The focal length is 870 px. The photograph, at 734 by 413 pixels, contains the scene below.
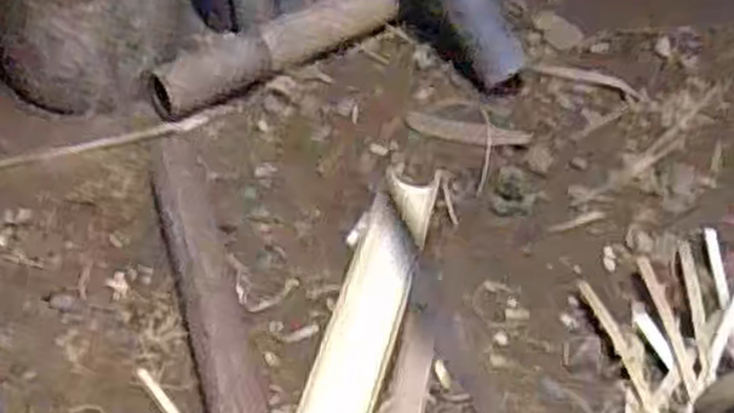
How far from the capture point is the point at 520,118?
4.143ft

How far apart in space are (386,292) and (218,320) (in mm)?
204

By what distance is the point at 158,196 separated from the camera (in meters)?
1.104

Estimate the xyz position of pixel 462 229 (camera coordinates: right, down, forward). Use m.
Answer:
(0.120, 0.029, 1.098)

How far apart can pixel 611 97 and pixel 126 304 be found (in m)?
0.753

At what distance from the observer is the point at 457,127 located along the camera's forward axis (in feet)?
3.969

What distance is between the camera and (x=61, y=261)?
1.098 meters

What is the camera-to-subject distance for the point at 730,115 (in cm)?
128.6

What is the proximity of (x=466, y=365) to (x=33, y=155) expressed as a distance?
675 millimetres

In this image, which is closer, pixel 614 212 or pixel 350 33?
pixel 614 212

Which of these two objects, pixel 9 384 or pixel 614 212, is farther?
pixel 614 212

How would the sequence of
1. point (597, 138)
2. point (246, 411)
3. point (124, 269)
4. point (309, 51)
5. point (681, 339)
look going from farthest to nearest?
1. point (309, 51)
2. point (597, 138)
3. point (124, 269)
4. point (681, 339)
5. point (246, 411)

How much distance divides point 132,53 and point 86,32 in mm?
78

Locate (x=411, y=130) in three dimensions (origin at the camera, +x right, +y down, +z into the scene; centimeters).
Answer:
(6.2, -10.7, 122.6)

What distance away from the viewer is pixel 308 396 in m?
0.916

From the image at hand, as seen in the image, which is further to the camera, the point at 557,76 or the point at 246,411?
the point at 557,76

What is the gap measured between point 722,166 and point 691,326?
32.8 centimetres

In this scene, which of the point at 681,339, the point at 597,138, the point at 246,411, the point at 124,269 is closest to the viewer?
the point at 246,411

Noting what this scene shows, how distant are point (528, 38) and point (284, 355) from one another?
2.398ft

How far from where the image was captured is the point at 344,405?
0.902 meters

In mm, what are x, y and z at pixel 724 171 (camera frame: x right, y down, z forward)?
(479, -47, 1179)

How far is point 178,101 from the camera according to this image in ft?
4.018

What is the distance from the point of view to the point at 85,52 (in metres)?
1.200
